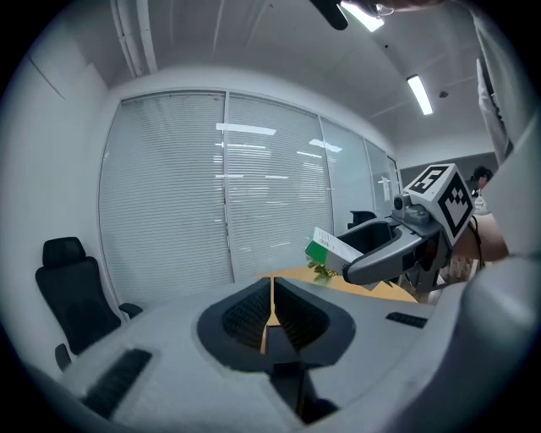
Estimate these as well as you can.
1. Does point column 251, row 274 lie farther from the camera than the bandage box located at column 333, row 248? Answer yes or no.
Yes.
